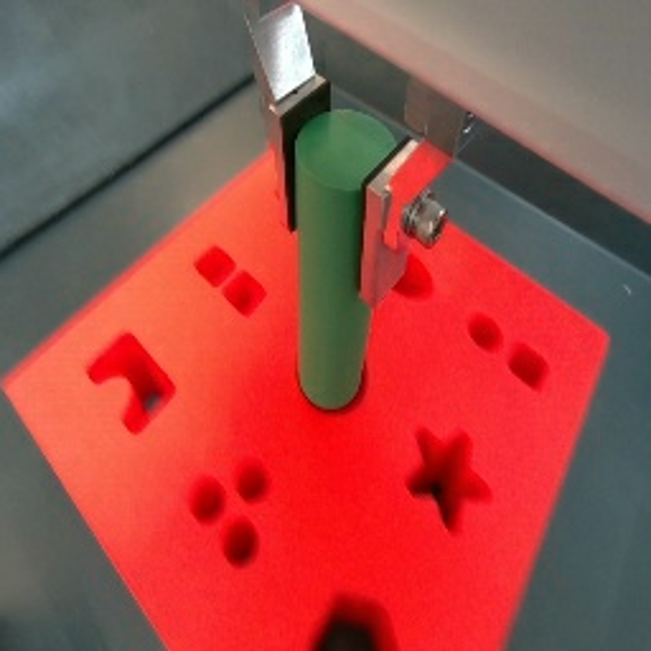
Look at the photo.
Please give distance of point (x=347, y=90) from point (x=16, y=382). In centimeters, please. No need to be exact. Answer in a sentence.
It's about 36cm.
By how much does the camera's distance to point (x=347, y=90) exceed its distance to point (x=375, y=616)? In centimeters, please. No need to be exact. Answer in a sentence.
Depth difference is 26cm.
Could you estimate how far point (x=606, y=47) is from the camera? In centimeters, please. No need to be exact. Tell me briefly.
Somewhere near 6cm.
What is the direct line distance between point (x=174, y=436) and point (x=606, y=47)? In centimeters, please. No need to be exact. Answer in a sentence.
It comes to 18cm.
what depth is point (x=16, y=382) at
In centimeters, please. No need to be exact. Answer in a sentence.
The camera is 19cm from point (x=16, y=382).
